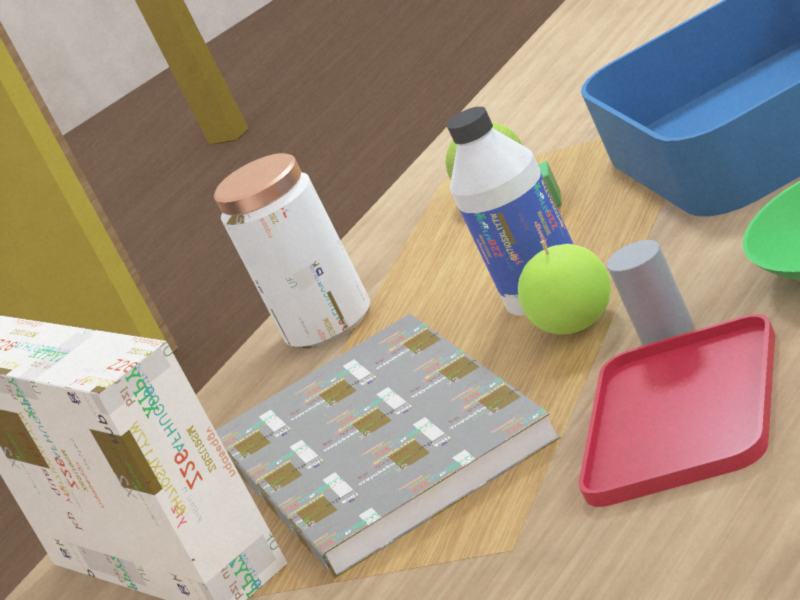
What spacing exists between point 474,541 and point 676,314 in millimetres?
221

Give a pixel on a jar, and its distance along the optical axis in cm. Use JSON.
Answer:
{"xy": [292, 251], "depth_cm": 173.3}

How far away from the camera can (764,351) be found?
4.757 feet

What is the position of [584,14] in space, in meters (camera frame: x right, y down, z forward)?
(0.172, -0.266, 2.170)

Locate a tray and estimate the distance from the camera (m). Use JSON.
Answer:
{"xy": [680, 411], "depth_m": 1.446}

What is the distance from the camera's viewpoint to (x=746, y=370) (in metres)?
1.455

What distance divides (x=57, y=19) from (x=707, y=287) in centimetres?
382.8

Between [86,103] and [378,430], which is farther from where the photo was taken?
[86,103]

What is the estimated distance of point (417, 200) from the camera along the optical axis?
1946 millimetres

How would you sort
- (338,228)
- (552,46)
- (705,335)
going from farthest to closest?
1. (338,228)
2. (552,46)
3. (705,335)

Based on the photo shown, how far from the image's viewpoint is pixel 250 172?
1.755 m

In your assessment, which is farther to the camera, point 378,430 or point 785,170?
point 785,170

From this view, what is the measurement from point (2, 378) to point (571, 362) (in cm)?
37.9

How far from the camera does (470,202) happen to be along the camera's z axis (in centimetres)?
162.9

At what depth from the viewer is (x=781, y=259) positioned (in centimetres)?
154.5

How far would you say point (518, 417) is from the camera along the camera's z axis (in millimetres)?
1493

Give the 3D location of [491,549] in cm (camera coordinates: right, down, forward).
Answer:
(5.5, 15.0, 140.5)

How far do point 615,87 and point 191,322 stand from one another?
7.213 feet

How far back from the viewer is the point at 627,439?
4.737 ft
